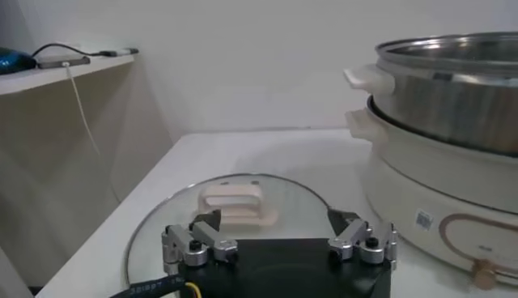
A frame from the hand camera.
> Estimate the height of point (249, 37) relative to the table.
0.224 m
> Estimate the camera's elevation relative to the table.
0.260 m
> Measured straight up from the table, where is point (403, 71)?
0.203 m
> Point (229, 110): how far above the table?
0.056 m
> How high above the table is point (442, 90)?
0.194 m
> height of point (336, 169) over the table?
0.000 m
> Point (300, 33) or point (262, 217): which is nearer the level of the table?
point (262, 217)
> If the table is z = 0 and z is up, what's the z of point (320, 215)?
0.000 m
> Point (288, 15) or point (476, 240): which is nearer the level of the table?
point (476, 240)
